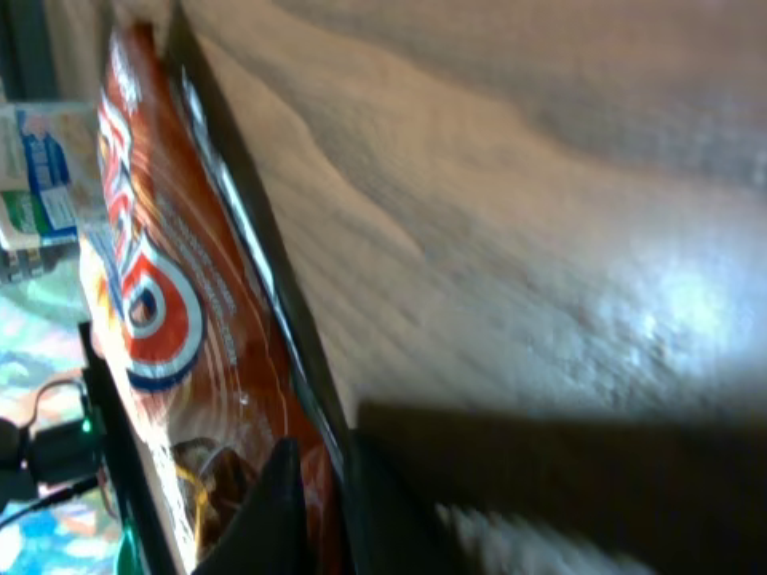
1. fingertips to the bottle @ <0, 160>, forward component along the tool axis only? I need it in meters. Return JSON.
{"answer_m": 0.143}
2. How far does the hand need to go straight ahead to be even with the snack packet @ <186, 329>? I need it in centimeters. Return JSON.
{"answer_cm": 1.9}
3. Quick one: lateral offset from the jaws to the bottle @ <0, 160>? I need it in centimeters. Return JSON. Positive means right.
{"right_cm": -13.3}
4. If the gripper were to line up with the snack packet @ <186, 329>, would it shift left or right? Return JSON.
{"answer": "left"}
